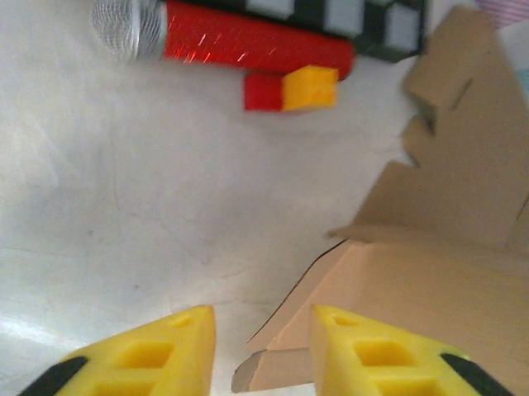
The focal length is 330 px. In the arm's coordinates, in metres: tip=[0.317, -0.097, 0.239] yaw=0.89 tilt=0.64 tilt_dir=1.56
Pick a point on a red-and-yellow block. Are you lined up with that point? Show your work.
Red-and-yellow block: at (289, 90)
Where the gripper would land if it went straight down: (135, 225)
Offset right in the image ≈ 0.130 m
Offset up in the image ≈ 0.119 m
Image right, in the arm's axes = (cos(yaw), sin(yaw)) = (cos(0.89), sin(0.89)) = (0.629, 0.777)
Image up, in the arm's axes = (-sin(yaw), cos(yaw)) = (-0.777, 0.629)
Move = offset right × image right + offset up × image up = 0.130 × (0.629, 0.777) + 0.119 × (-0.777, 0.629) = (-0.011, 0.176) m
Target = tip + move = (0.317, -0.097) + (-0.011, 0.176) = (0.306, 0.079) m
Length of the move = √((-0.011)² + 0.176²) = 0.176 m
Lined up (within 0.02 m)? 0.176 ≥ 0.02, so no
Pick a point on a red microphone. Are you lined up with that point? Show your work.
Red microphone: at (247, 44)
Where the gripper would land if it went straight down: (135, 225)
Offset right in the image ≈ 0.084 m
Offset up in the image ≈ 0.149 m
Image right, in the arm's axes = (cos(yaw), sin(yaw)) = (cos(0.89), sin(0.89)) = (0.629, 0.777)
Image up, in the arm's axes = (-sin(yaw), cos(yaw)) = (-0.777, 0.629)
Move = offset right × image right + offset up × image up = 0.084 × (0.629, 0.777) + 0.149 × (-0.777, 0.629) = (-0.063, 0.159) m
Target = tip + move = (0.317, -0.097) + (-0.063, 0.159) = (0.254, 0.062) m
Length of the move = √((-0.063)² + 0.159²) = 0.171 m
Lined up (within 0.02 m)? 0.171 ≥ 0.02, so no
